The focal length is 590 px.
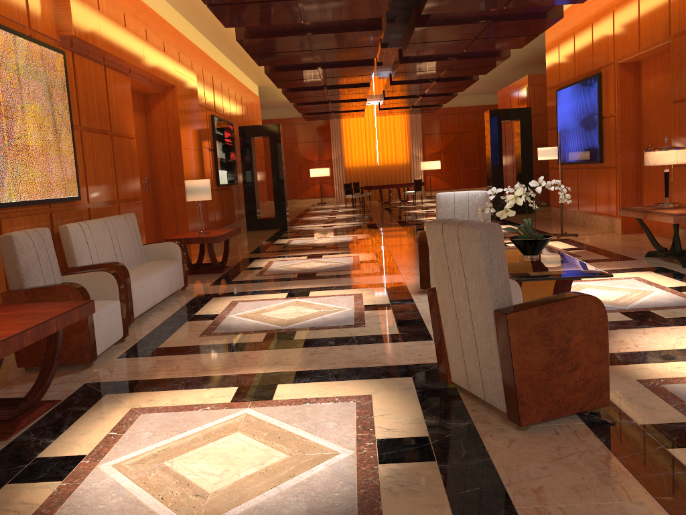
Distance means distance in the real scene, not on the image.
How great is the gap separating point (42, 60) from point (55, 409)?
341cm

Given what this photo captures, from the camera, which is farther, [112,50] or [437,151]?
[437,151]

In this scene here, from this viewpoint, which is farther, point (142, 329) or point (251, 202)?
point (251, 202)

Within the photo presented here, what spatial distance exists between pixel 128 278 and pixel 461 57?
8.51 metres

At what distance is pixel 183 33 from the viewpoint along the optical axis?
10550mm

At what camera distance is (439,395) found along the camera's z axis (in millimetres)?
3222

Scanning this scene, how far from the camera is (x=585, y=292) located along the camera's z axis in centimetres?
545

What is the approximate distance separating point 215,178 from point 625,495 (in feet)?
35.3

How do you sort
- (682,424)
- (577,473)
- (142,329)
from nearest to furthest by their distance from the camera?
1. (577,473)
2. (682,424)
3. (142,329)

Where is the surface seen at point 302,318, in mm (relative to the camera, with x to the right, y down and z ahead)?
(-351, 737, 5147)

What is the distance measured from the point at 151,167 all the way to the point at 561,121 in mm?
7573

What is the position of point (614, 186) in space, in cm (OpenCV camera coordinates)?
(429, -74, 937)

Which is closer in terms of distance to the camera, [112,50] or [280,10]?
[112,50]

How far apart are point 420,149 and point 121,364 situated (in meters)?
22.2

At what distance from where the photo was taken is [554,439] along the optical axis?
263cm

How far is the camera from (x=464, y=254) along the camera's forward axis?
281cm

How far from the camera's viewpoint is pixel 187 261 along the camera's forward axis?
789 centimetres

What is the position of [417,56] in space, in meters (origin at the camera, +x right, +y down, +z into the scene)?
(1.43, -3.41, 11.45)

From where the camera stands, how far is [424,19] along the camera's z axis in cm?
869

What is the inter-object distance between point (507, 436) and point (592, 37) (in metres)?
8.99

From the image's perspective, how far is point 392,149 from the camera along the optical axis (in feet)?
83.3

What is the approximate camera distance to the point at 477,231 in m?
2.67

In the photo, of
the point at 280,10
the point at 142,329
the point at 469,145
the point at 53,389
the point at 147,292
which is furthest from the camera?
the point at 469,145
